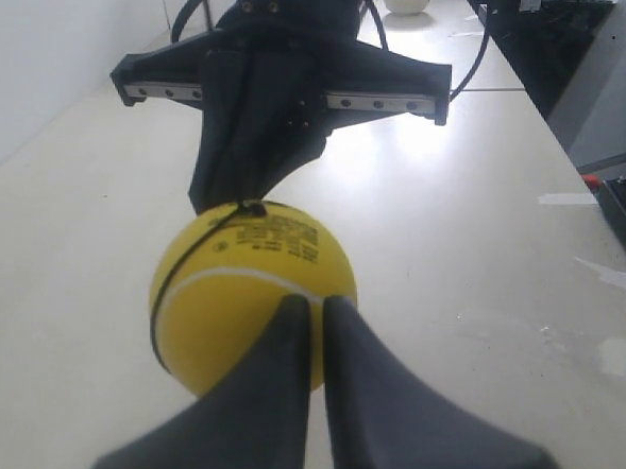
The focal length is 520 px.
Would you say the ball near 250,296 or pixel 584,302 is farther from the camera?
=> Pixel 584,302 sits farther back.
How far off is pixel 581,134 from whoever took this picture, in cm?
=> Around 120.1 cm.
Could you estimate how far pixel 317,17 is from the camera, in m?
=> That's 0.232 m.
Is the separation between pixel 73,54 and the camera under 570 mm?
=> no
